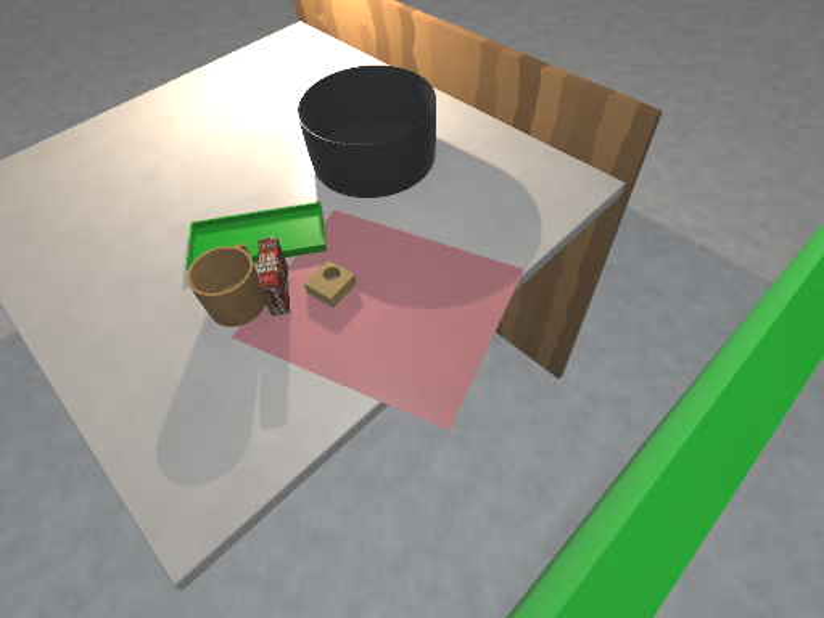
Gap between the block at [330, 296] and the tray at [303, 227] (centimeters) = 4
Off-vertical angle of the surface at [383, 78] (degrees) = 0
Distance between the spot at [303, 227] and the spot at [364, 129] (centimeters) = 30
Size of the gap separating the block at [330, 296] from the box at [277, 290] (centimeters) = 3
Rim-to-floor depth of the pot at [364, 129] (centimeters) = 12
